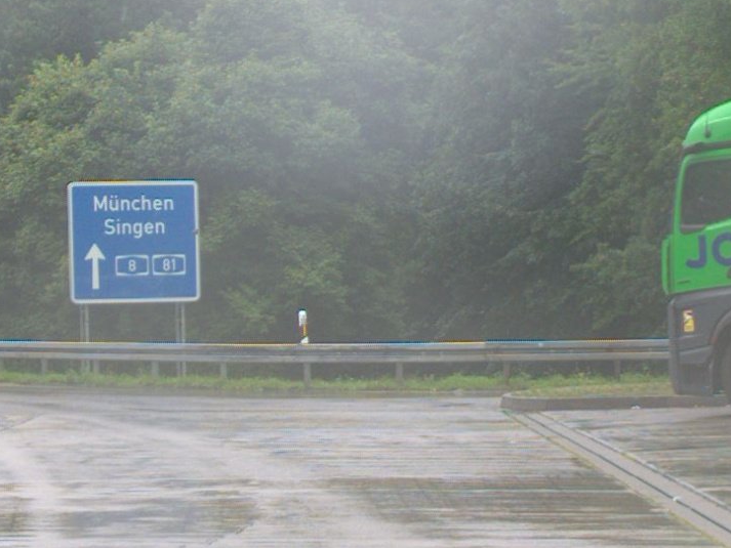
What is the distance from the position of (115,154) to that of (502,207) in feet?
39.5

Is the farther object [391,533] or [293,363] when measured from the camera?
[293,363]

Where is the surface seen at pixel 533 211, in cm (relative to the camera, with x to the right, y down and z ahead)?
(379, -140, 7950)

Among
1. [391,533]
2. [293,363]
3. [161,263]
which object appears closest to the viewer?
[391,533]

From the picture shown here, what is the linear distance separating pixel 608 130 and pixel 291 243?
11.3 meters

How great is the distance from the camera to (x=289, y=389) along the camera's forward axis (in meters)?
59.6

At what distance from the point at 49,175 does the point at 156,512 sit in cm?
4814

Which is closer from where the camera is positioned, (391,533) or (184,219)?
(391,533)

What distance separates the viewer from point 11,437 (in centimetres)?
3753

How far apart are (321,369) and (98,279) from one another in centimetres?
743

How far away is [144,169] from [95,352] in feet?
25.7

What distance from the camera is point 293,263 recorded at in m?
70.8

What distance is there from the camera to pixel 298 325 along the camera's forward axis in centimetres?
7033

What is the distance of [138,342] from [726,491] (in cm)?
4526

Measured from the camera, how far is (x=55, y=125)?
241 feet

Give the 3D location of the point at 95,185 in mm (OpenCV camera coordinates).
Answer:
(-5091, -1658, 66276)

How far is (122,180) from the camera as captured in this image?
7137cm

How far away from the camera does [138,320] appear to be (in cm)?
7287

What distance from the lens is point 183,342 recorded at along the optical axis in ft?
236

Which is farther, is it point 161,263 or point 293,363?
point 293,363

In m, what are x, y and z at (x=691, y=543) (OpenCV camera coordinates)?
(2.01, 1.65, 21.68)

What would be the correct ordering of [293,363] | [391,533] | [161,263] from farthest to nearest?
[293,363] > [161,263] > [391,533]

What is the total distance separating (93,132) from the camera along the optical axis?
72.2 m
